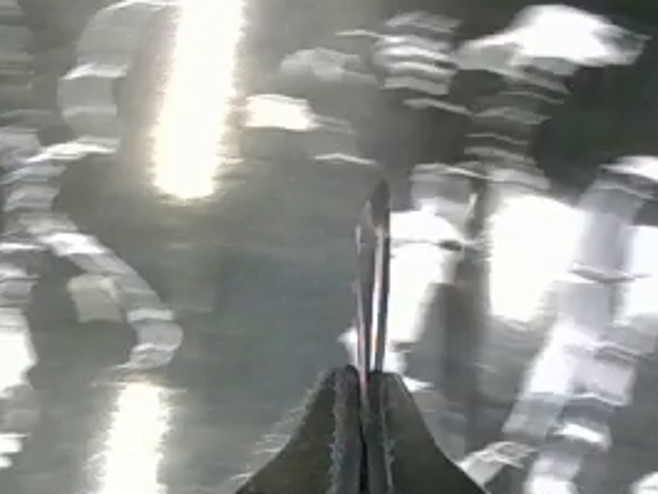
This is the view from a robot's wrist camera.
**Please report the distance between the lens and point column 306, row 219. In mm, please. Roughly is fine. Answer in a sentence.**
Point column 306, row 219 lies at roughly 197 millimetres from the camera.

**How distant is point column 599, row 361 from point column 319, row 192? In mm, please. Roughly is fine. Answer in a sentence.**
As the crow flies, point column 319, row 192 to point column 599, row 361 is 65 millimetres.

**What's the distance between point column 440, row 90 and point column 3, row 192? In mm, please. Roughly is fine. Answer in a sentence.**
Going straight from point column 440, row 90 to point column 3, row 192 covers 101 millimetres.

